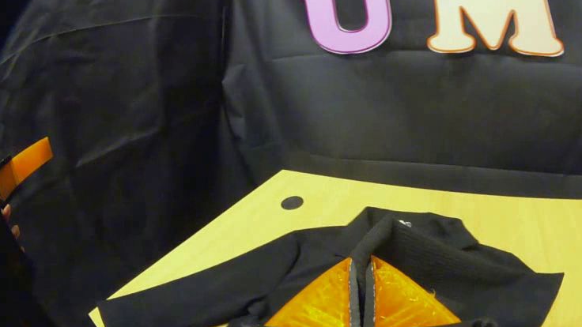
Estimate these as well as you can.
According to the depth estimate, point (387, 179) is 762 mm from the camera.
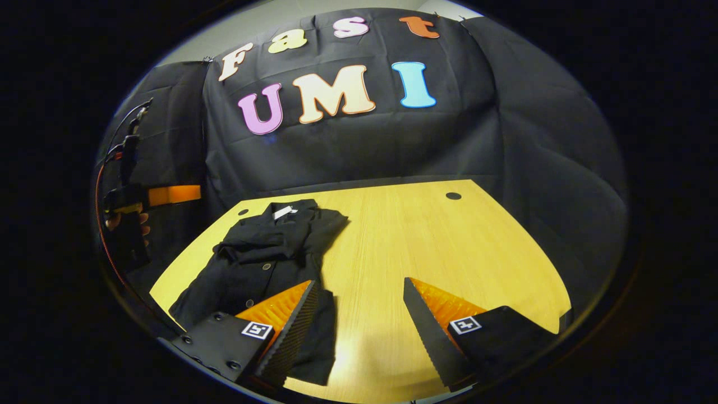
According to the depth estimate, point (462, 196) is 525 mm from the camera.
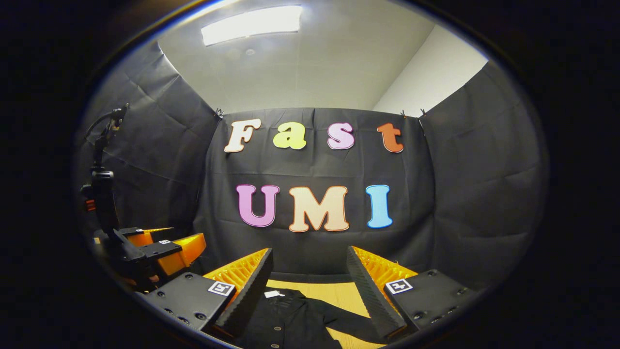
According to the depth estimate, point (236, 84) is 1729 mm from the camera.
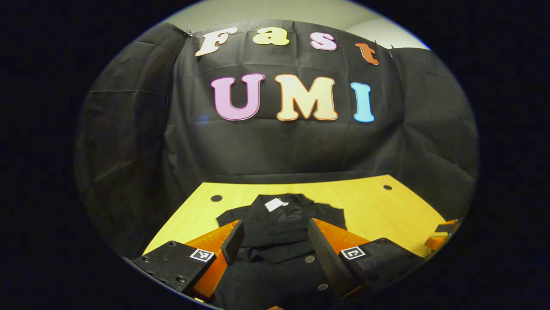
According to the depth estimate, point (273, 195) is 491 mm from the camera.
